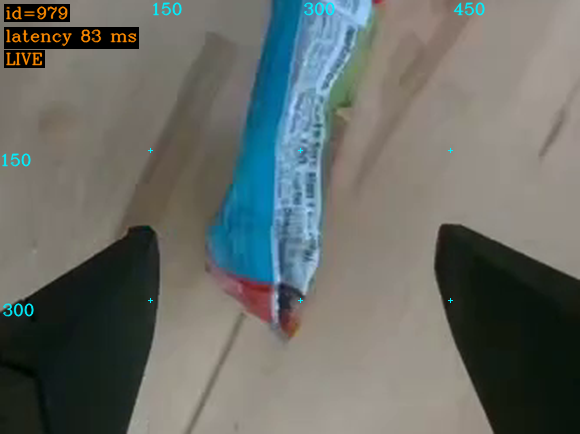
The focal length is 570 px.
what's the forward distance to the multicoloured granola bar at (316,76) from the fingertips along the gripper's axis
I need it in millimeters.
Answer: approximately 42mm
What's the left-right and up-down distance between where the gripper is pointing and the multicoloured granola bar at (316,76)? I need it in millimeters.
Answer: 4mm right, 25mm up
